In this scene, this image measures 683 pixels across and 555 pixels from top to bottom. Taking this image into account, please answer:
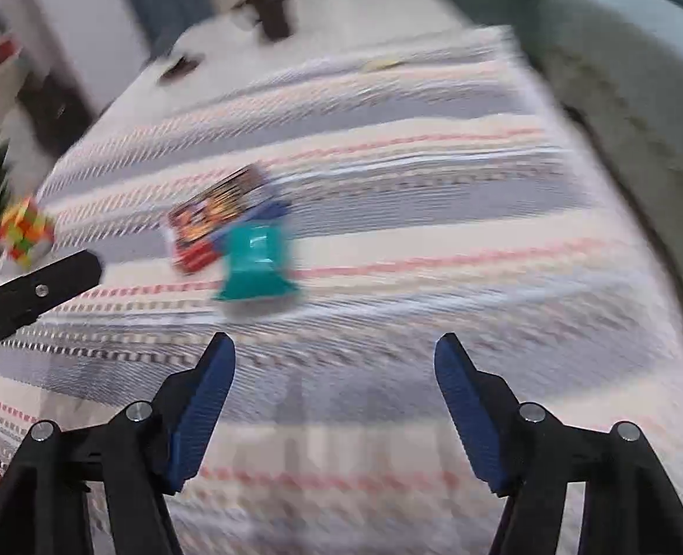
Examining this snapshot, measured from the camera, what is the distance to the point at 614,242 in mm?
190

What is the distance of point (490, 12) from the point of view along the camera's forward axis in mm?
875

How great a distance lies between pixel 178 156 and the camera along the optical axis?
352mm

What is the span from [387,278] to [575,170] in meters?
0.18

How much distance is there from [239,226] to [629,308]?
0.25 meters

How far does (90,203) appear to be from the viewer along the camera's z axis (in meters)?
0.35

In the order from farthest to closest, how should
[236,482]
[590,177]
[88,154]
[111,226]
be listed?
[88,154], [111,226], [590,177], [236,482]

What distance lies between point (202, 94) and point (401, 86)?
1.001ft

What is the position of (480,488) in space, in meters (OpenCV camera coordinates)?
(0.065, 0.100, 0.139)

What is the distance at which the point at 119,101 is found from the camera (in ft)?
1.88

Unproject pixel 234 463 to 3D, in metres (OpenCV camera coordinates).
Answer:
(-0.056, 0.101, 0.169)

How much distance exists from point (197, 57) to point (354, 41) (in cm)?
34.3

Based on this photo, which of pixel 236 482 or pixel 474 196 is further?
pixel 474 196

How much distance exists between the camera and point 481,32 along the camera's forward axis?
1.117 ft

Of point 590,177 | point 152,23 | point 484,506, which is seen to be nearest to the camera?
point 484,506

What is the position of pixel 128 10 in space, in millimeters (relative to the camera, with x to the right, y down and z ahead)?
(-1213, -1477, 1336)

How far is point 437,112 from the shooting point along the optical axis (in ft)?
0.98

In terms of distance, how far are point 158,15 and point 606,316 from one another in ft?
8.32

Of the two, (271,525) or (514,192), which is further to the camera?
(514,192)

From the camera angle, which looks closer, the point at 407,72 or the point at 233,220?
the point at 233,220

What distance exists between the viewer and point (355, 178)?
0.27 meters

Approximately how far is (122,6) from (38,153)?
0.95m

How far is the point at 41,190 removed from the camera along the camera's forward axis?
1.377ft
